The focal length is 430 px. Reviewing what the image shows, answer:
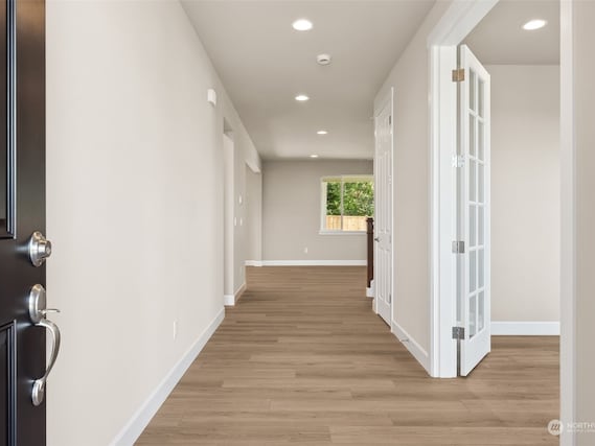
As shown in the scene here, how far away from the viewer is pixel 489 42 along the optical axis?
3.33 m

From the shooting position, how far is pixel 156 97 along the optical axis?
2271mm

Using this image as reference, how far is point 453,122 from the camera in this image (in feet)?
9.14

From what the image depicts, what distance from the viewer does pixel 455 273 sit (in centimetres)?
281

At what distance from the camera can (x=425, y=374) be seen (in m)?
2.86

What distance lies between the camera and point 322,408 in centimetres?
231

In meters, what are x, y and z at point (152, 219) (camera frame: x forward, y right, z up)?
(2.23, -0.77, 0.02)

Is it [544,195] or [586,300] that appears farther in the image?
[544,195]

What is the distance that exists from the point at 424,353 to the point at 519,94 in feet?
8.25

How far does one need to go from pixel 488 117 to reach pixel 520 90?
3.13 ft

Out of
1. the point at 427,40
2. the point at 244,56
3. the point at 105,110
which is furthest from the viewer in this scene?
the point at 244,56

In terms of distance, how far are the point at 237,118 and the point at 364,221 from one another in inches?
214

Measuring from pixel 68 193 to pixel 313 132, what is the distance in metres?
5.72

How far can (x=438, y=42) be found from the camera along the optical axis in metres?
2.73

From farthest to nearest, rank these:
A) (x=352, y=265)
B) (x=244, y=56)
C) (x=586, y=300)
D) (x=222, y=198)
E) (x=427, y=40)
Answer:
(x=352, y=265), (x=222, y=198), (x=244, y=56), (x=427, y=40), (x=586, y=300)

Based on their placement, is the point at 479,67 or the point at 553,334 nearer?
the point at 479,67

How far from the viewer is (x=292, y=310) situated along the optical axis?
16.5 feet

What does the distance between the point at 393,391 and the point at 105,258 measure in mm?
1844

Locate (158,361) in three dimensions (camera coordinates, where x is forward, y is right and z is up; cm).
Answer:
(231, -76, -76)

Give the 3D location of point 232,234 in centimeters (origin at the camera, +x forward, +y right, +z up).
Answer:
(531, -81, -14)

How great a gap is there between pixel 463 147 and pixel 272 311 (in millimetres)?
2979

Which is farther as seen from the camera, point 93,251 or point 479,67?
point 479,67

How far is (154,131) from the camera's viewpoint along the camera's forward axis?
2244 mm
